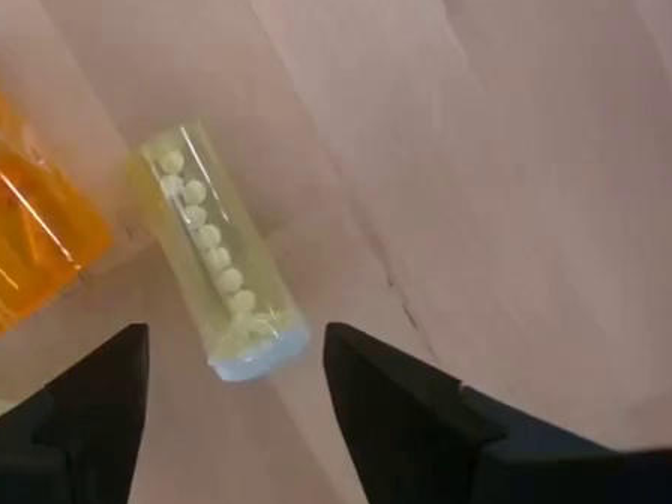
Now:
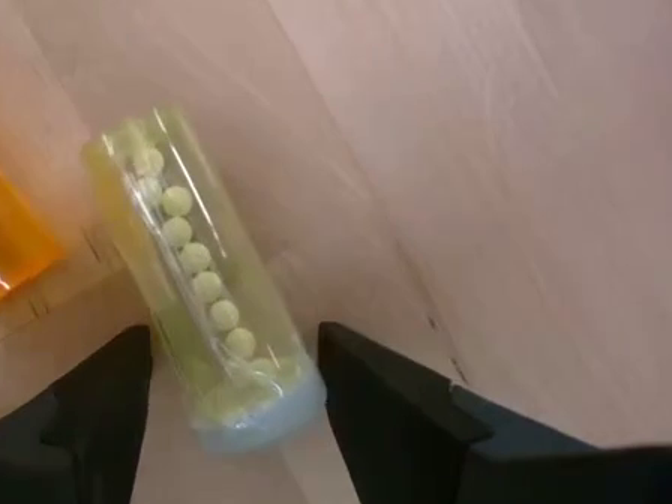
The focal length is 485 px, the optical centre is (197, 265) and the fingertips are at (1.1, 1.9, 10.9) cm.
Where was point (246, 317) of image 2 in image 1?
[248, 281]
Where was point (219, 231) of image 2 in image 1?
[228, 214]
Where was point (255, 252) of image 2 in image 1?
[255, 230]
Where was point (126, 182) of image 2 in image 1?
[157, 178]
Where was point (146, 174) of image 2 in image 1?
[170, 172]
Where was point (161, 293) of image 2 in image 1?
[187, 261]
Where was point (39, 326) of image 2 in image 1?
[86, 291]
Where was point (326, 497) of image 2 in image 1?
[309, 417]
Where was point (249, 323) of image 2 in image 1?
[251, 285]
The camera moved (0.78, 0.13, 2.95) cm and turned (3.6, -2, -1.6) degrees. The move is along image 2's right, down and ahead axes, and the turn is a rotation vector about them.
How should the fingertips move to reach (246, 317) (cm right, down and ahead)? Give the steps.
Same point in image 1: (248, 281)
Lens distortion: small
Corrected for the turn = (248, 281) rotated by (-3.6, 2, 1.6) degrees = (265, 313)
Shift in x = 265 - 246 = 19 px
Pixels from centre = 265 - 197 = 68 px
Depth = (focal length * move right - pixels from centre * move ahead) / shift = (485 * 0.78 - 68 * 2.95) / 19 = (378.3 - 200.6) / 19 = 177.7 / 19 = 9.4 cm
Right of the camera = (x - centre x) * depth / focal length = (246 - 197) * 9.4 / 485 = 0.9 cm
Down from the camera = (y - centre y) * depth / focal length = (317 - 265) * 9.4 / 485 = 1.0 cm
From the fingertips = (right, down, depth) - fingertips = (0.9, 1.0, 9.4) - (1.1, 1.9, 10.9) = (-0.2, -0.9, -1.5) cm
Would the fingertips close on that exact spot? maybe
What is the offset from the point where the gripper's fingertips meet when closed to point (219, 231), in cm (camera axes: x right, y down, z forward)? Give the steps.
Same point in image 1: (228, 214)
Lens distortion: small
Corrected for the turn = (228, 214) rotated by (-3.6, 2, 1.6) degrees = (246, 246)
Shift in x = 246 - 219 = 27 px
Pixels from centre = 246 - 197 = 49 px
Depth = (focal length * move right - pixels from centre * move ahead) / shift = (485 * 0.78 - 49 * 2.95) / 27 = (378.3 - 144.55) / 27 = 233.75 / 27 = 8.7 cm
Right of the camera = (x - centre x) * depth / focal length = (219 - 197) * 8.7 / 485 = 0.4 cm
Down from the camera = (y - centre y) * depth / focal length = (231 - 265) * 8.7 / 485 = -0.6 cm
From the fingertips = (right, down, depth) - fingertips = (0.4, -0.6, 8.7) - (1.1, 1.9, 10.9) = (-0.7, -2.5, -2.2) cm
Would the fingertips close on that exact spot? no
